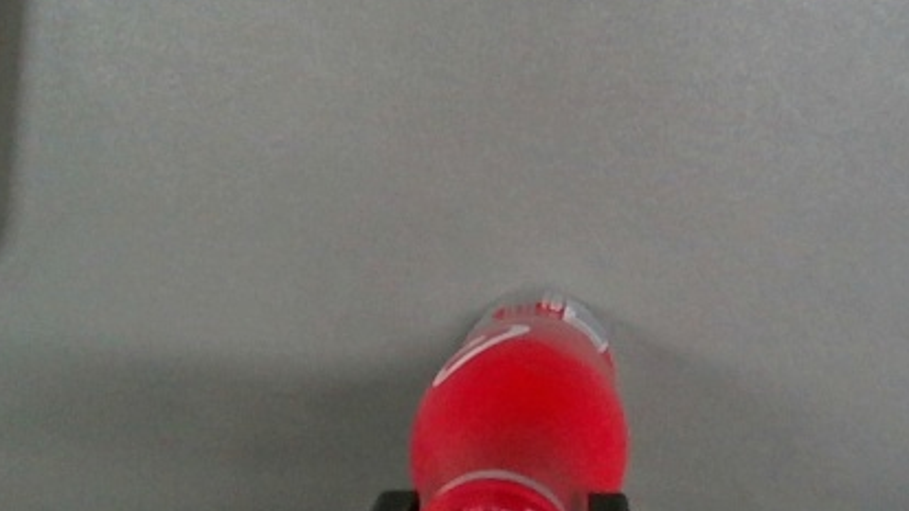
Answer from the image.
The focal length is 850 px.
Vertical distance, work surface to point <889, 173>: 0.0 cm.
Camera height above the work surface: 30.2 cm.
